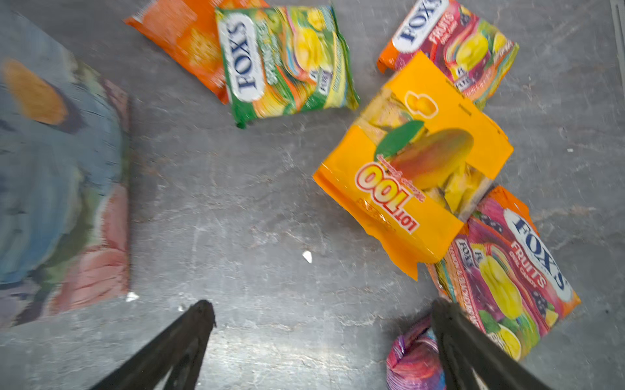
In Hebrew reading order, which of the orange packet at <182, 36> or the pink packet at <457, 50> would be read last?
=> the orange packet
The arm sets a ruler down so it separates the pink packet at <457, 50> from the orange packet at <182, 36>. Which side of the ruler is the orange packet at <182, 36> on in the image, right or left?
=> left
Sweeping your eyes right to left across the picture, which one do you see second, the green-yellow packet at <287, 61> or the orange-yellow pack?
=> the green-yellow packet
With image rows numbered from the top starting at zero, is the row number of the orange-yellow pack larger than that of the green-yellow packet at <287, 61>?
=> yes
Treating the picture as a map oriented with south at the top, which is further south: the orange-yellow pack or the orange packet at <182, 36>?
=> the orange packet
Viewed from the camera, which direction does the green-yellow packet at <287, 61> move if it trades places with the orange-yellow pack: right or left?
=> right
